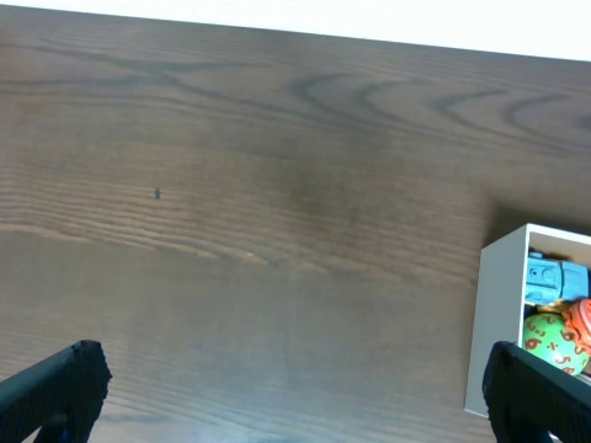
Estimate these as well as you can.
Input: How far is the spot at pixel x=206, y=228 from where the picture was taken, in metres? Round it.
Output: Depth: 0.50 m.
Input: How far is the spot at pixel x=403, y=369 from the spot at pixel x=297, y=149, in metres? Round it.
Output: approx 0.30 m
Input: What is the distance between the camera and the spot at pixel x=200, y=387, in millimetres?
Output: Looks like 438 mm.
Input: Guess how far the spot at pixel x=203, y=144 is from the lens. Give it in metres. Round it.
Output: Roughly 0.53 m.
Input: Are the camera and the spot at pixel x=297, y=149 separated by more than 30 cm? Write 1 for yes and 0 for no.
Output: 1
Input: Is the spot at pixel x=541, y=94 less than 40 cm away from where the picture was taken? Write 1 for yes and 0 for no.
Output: 0
